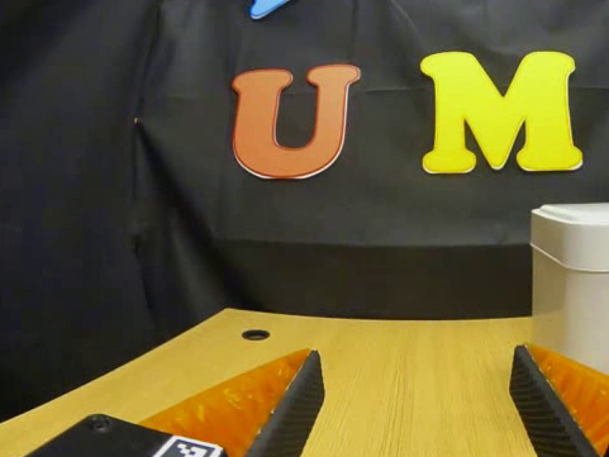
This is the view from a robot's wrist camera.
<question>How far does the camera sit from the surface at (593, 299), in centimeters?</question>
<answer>about 24.9 centimeters</answer>
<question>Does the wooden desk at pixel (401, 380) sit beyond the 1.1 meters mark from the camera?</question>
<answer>no</answer>
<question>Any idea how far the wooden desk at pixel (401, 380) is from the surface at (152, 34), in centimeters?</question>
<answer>about 97.1 centimeters</answer>
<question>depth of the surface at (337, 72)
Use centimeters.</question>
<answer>about 79.5 centimeters</answer>
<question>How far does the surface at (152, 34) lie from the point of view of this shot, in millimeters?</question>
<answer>about 845 millimeters</answer>
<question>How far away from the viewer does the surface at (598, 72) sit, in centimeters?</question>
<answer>about 62.9 centimeters</answer>
